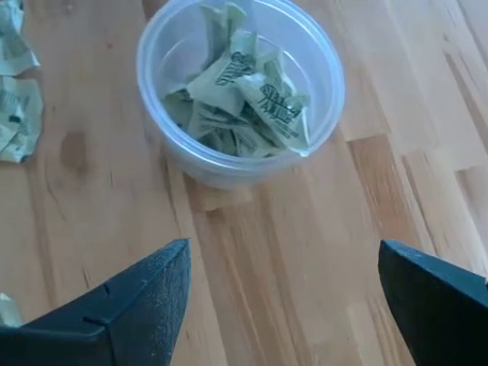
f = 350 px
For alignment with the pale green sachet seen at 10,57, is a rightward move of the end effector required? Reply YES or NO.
NO.
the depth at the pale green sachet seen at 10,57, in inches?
Approx. 9.1 inches.
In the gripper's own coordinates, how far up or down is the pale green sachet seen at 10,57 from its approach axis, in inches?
Up 2.4 inches.
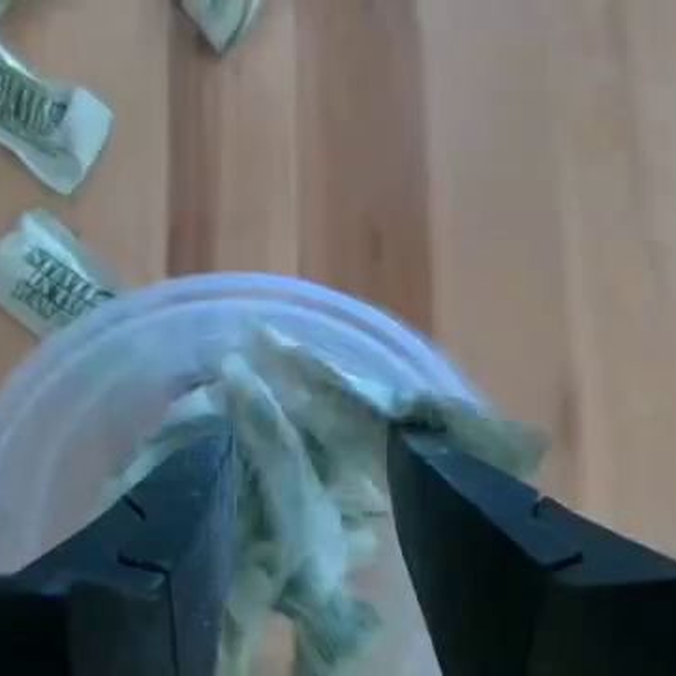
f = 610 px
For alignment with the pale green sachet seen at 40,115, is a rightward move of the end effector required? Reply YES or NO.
NO.
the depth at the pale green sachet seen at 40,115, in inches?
Approx. 8.1 inches.
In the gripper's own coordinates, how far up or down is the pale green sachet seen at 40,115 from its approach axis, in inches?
Up 2.2 inches.
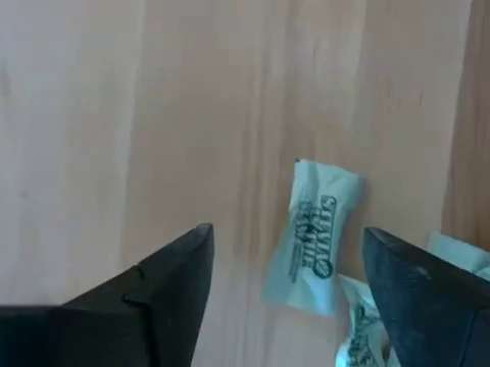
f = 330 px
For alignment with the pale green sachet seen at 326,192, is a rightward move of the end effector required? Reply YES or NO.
YES.
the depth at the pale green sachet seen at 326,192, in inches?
Approx. 5.3 inches.
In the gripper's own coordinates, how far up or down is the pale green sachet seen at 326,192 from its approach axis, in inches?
Up 0.3 inches.
